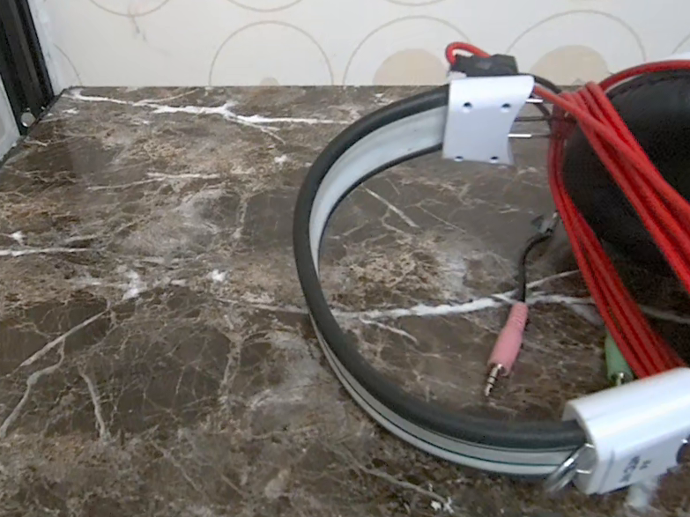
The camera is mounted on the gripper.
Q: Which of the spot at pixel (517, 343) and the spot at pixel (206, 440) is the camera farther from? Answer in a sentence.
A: That would be the spot at pixel (517, 343).
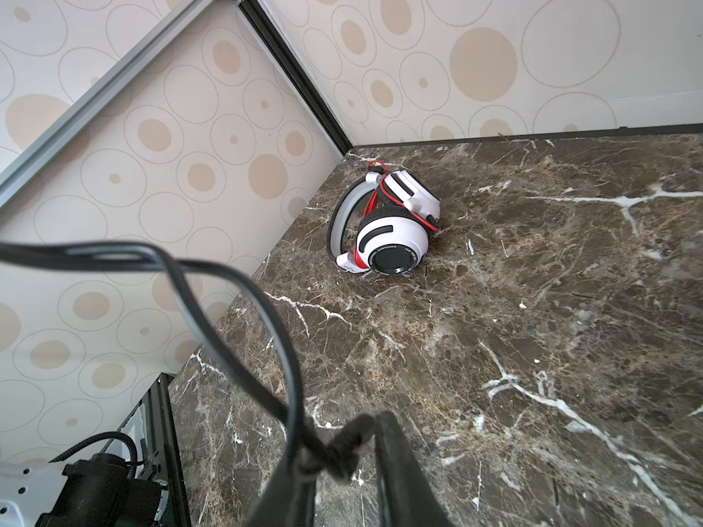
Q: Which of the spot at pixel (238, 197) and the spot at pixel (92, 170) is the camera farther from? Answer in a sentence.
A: That would be the spot at pixel (238, 197).
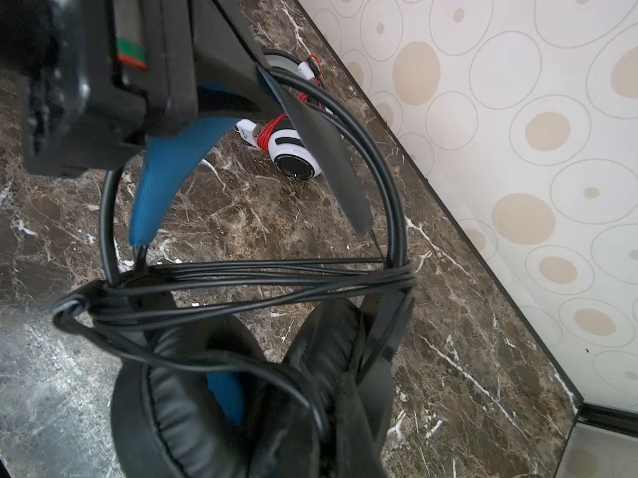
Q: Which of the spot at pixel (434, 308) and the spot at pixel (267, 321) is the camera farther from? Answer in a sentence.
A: That would be the spot at pixel (434, 308).
